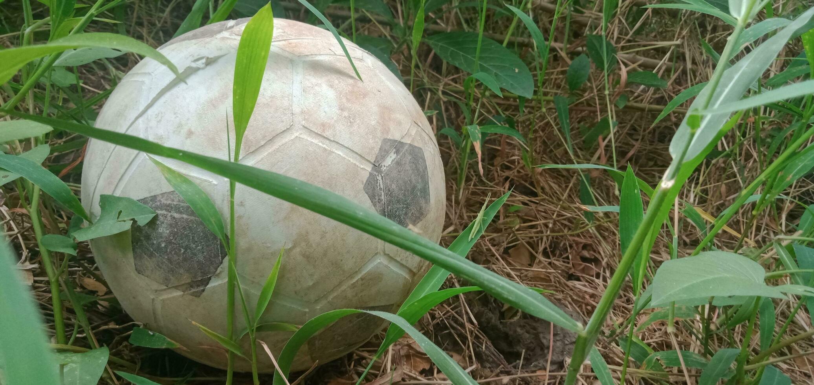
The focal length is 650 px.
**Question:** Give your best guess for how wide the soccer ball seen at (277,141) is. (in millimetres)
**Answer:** 221 mm.

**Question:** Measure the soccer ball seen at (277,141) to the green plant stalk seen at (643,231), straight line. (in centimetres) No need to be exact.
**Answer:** 22 cm.

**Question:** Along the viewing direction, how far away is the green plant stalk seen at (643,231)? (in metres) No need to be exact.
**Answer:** 0.28 m.

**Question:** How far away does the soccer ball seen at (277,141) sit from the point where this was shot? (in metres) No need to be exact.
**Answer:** 0.39 m.

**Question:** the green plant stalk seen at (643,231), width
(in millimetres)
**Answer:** 8 mm.

